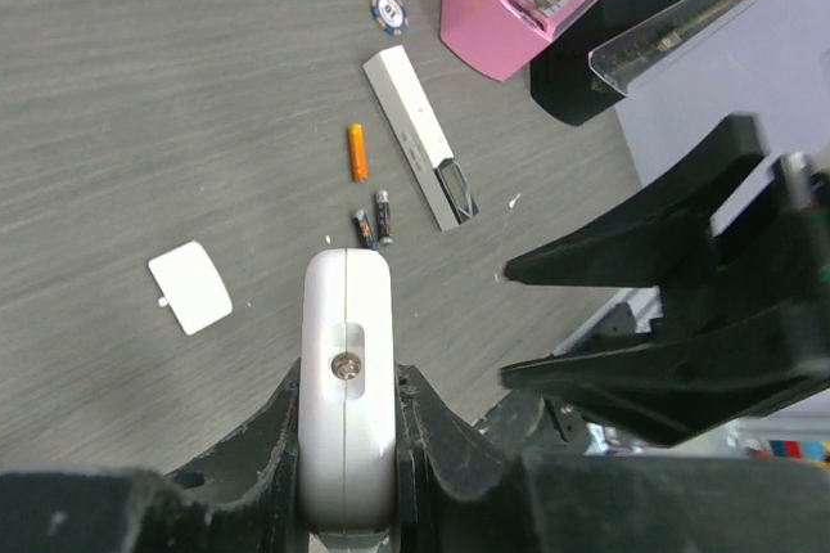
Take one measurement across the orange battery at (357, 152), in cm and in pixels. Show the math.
Physical size ≈ 4.4 cm
Endpoints: (355, 123), (360, 180)
Size in pixels = sqrt((360 - 355)^2 + (180 - 123)^2) = 57 px
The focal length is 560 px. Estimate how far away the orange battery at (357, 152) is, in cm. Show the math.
Depth = focal length * physical size / size in pixels = 560 * 4.4 / 57 = 43.2 cm
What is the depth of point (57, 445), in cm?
27.9
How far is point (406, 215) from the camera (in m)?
0.457
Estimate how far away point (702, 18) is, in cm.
50.9
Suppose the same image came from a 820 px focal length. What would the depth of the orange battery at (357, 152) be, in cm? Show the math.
Depth = focal length * physical size / size in pixels = 820 * 4.4 / 57 = 63.3 cm
